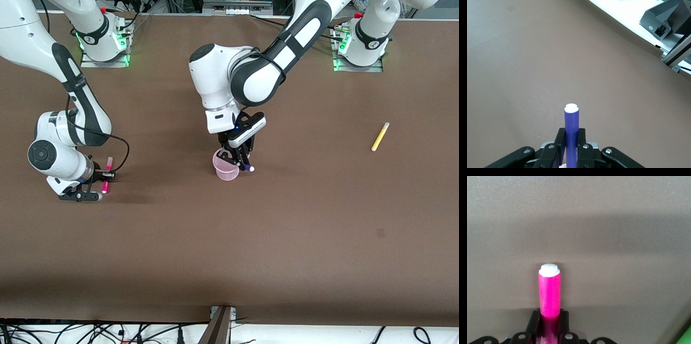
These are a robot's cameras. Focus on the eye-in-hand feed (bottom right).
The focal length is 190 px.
Looking through the camera, the magenta pen at pixel (549, 293) is about 136 millimeters away.
From the viewpoint of this photo, pixel (677, 315) is 167 millimeters away.
From the magenta pen at pixel (549, 293) to pixel (565, 293) it is 22 millimeters.
